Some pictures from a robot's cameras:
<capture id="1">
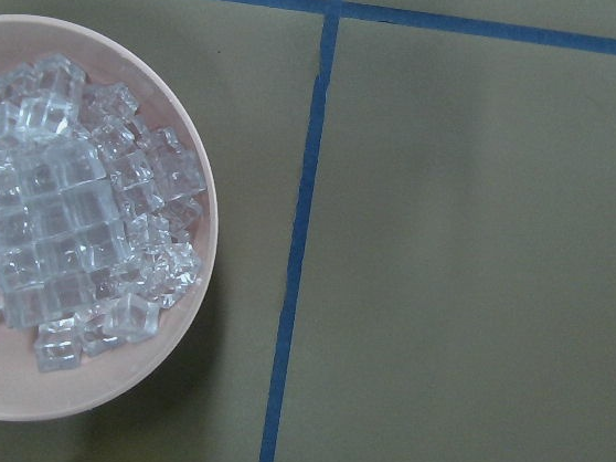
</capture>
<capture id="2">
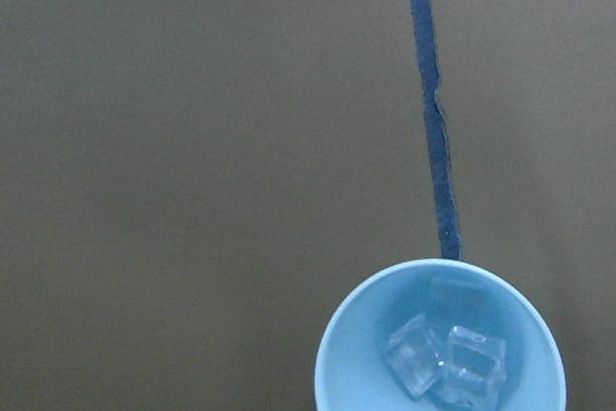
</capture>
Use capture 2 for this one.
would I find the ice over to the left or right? Right
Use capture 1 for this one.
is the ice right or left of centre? Left
